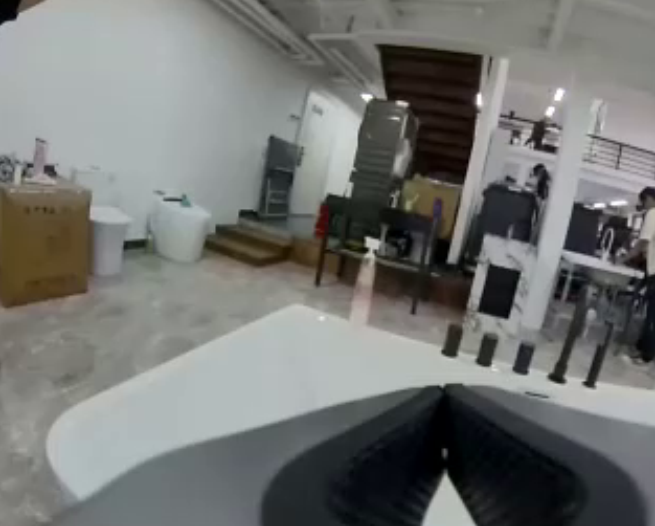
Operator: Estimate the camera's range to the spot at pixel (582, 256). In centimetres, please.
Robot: 218.3 cm.
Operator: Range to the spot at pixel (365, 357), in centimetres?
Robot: 75.0 cm.
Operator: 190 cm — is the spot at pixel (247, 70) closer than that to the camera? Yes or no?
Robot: No.
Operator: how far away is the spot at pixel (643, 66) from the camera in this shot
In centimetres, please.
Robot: 157.4 cm.
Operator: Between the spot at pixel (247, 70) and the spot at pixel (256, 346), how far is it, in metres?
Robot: 3.683 m.
